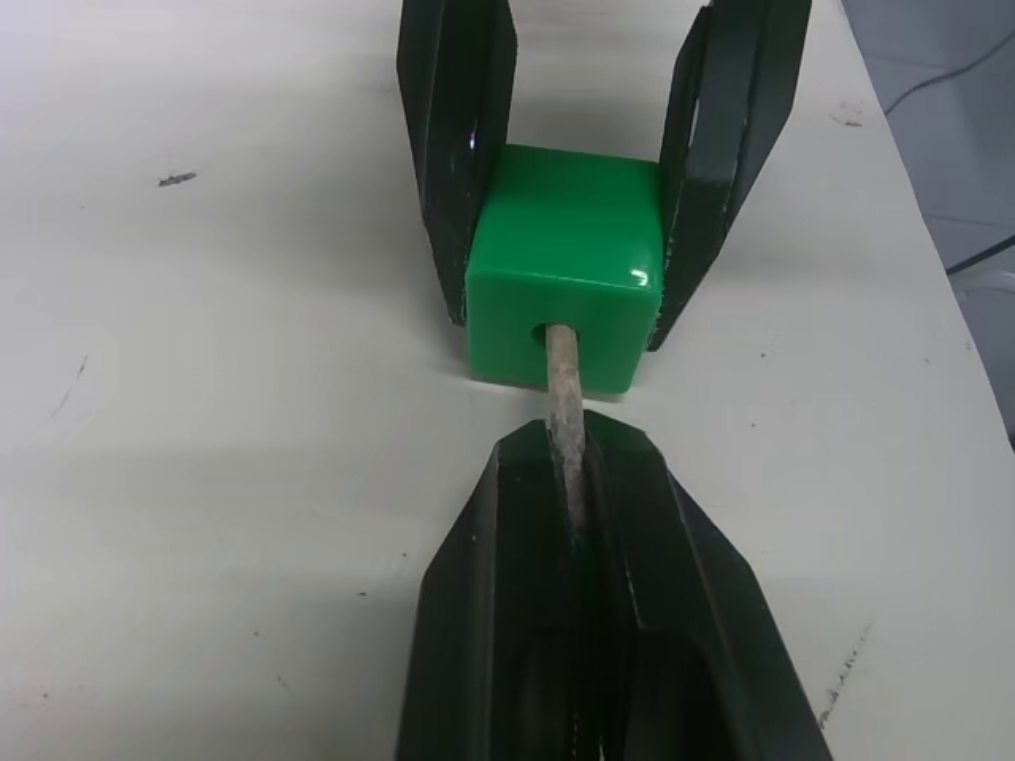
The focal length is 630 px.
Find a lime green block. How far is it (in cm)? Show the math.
Location: (568, 233)
Edge pixels: (469, 259), (660, 281)
Apparent size = √((660 − 469)² + (281 − 259)²) = 192 px
Actual size ≈ 2.6 cm
Depth = focal length × actual size / apparent size = 630 × 2.6 / 192 = 8.5 cm
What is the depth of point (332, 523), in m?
0.09
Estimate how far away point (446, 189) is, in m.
0.09
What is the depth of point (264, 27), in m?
0.15
